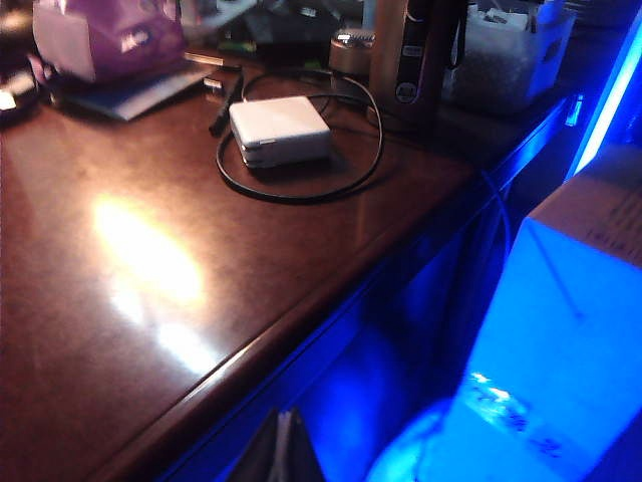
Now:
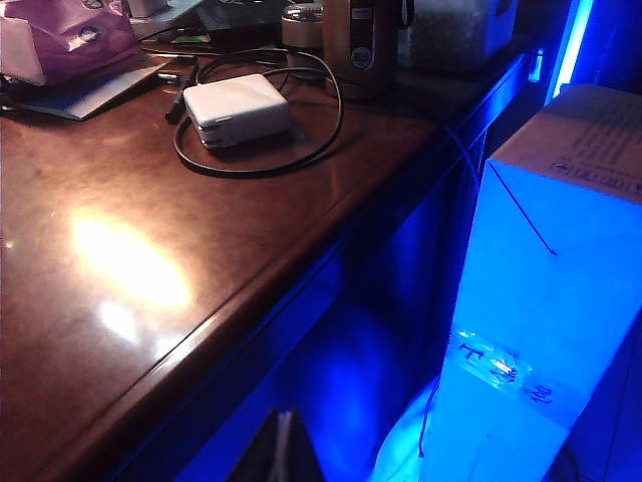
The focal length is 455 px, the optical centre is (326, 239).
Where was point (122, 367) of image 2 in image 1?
[158, 389]
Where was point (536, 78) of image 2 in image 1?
[573, 122]
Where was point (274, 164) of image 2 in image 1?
[312, 191]
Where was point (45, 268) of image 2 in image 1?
[87, 276]
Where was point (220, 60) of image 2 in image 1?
[266, 75]
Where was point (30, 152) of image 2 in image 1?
[75, 149]
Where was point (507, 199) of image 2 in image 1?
[540, 258]
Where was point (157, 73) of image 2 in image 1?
[203, 81]
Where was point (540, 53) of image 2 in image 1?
[580, 99]
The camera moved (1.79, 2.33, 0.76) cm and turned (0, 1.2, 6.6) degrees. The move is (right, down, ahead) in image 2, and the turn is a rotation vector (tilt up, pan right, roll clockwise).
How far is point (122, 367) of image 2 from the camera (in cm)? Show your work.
Same point in image 1: (158, 389)
Lens distortion: small
Corrected for the turn = (158, 389) rotated by (0, -1.2, -6.6) degrees = (166, 409)
Disparity in x = 166 - 122 = 44 px
Pixels from centre = 166 - 326 = -160 px
Depth = (focal length × move right - pixels from centre × move ahead) / disparity = (455 × 1.79 - (-160) × 0.76) / 44 = (814.45 - (-121.6)) / 44 = 936.05 / 44 = 21.3 cm
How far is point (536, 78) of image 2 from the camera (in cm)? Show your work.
Same point in image 1: (573, 122)
Lens distortion: small
Corrected for the turn = (573, 122) rotated by (0, -1.2, -6.6) degrees = (546, 96)
Disparity in y = 96 - 78 = 18 px
Pixels from centre = 96 - 239 = -143 px
Depth = (focal length × move down - pixels from centre × move ahead) / disparity = (455 × 2.33 - (-143) × 0.76) / 18 = (1060.15 - (-108.68)) / 18 = 1168.83 / 18 = 64.9 cm
